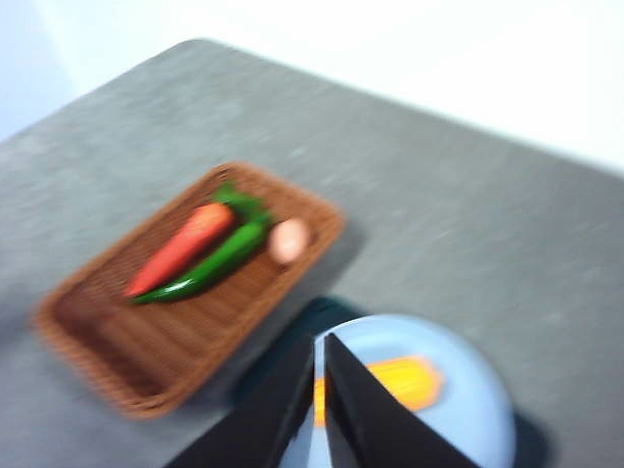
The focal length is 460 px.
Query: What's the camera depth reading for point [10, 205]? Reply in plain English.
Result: Depth: 661 mm.
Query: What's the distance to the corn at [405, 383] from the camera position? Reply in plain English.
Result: About 396 mm from the camera.
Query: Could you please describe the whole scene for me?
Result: A brown tray and a round, pale blue plate sit on a grey surface, with a dark item partly under the plate. The tray holds a red and a green pepper-shaped item along with a small pinkish rounded one, and a yellow-orange item lies on the plate. Dark gripper fingers reach in from the bottom edge, and the image is somewhat blurry.
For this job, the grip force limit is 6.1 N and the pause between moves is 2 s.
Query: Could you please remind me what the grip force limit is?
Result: 6.1 N
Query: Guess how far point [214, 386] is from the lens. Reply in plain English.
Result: That's 459 mm.
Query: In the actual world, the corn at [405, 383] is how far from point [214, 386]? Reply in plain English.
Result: approx 189 mm
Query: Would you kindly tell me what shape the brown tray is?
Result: The brown tray is rectangular with rounded corners.
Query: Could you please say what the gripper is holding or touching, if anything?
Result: Nothing that can be clearly seen.
